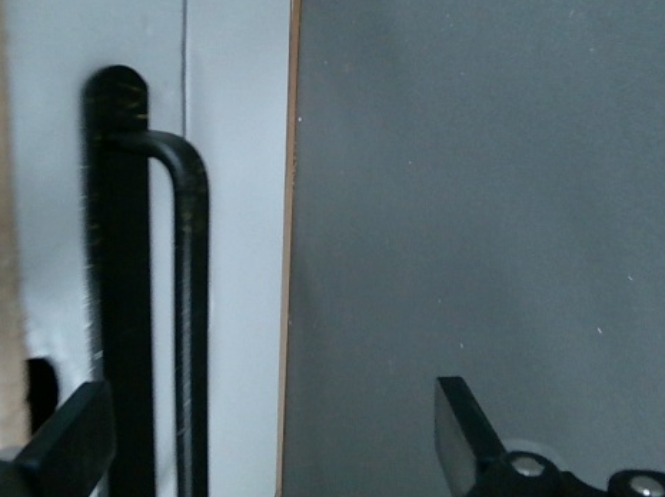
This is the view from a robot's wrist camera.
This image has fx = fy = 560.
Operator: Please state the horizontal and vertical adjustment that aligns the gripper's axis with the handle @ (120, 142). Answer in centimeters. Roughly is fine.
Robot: left: 5cm / up: 8cm
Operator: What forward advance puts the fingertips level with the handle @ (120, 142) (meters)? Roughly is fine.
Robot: 0.02m
